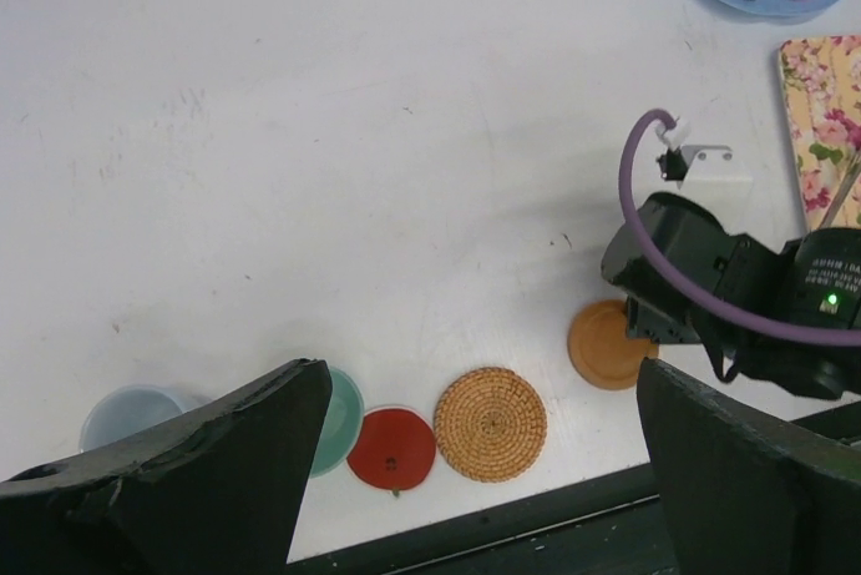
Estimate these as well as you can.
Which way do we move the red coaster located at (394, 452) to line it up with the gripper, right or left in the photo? right
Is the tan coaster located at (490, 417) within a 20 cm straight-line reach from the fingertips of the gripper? No.
